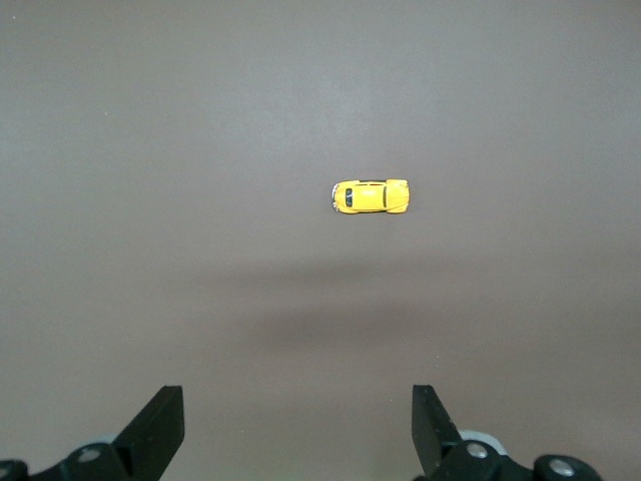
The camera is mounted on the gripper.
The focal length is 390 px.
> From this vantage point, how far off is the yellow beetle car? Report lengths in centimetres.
54.1 cm.
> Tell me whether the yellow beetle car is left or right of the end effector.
Right.
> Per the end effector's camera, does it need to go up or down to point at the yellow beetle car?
Up.
